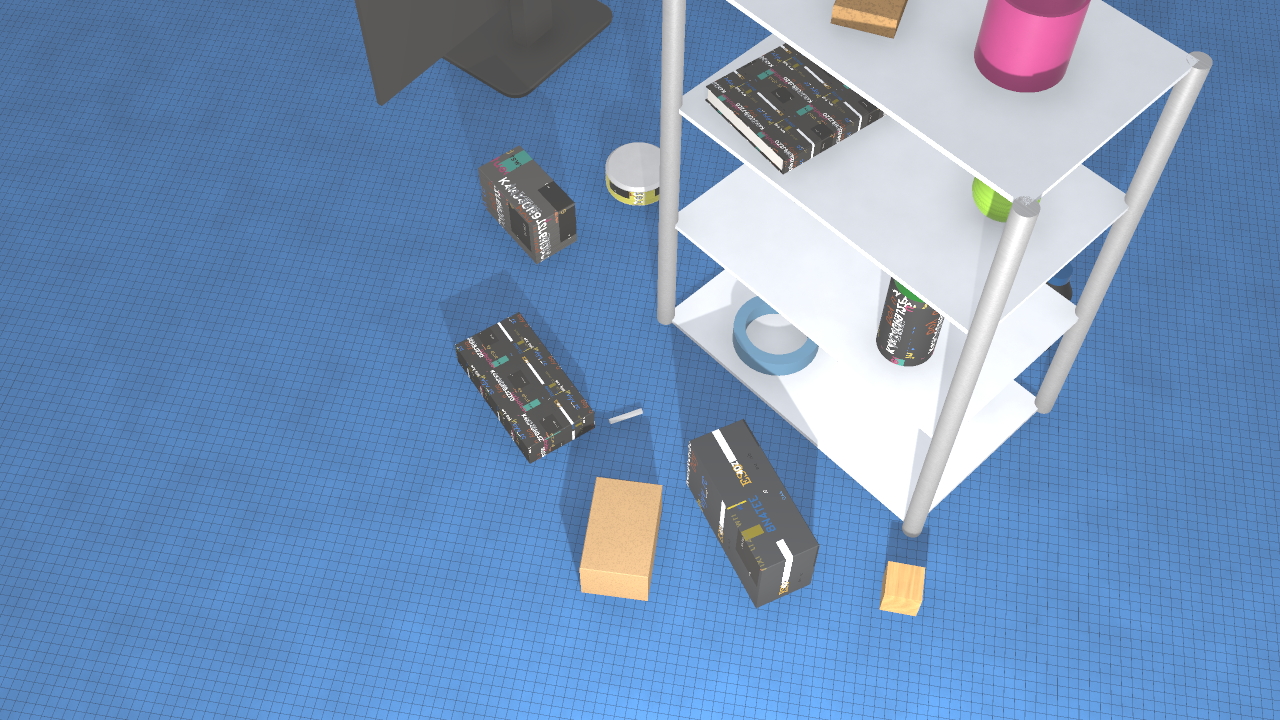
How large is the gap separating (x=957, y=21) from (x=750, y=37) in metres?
0.797

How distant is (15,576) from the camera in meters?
1.507

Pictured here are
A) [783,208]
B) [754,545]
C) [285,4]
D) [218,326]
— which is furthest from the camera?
[285,4]

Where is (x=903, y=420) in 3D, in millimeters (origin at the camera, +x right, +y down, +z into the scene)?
(304, 70, 1610)

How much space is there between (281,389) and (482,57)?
0.576m

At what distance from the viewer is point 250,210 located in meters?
1.792

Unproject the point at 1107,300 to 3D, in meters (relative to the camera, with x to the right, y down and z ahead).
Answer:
(0.574, -0.073, 1.712)

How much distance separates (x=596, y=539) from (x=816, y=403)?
1.072ft

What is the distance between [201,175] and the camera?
1.825m

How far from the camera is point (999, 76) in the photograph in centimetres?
114.7

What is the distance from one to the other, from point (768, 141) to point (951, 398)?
299mm

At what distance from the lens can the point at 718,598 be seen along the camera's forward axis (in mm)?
1493

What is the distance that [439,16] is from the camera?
1785 mm

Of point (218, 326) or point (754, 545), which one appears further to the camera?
point (218, 326)

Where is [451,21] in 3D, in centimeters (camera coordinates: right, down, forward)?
(-24.5, -44.0, 181.1)

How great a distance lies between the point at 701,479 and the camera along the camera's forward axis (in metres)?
1.502

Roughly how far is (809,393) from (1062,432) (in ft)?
0.962

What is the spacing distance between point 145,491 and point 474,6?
75.0cm

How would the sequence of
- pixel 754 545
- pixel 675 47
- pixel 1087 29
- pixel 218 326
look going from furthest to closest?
pixel 218 326 > pixel 754 545 > pixel 675 47 > pixel 1087 29

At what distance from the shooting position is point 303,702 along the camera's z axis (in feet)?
4.688

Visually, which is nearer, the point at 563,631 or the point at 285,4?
the point at 563,631

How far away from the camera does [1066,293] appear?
1.585 m

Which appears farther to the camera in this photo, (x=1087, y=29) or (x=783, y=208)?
(x=783, y=208)
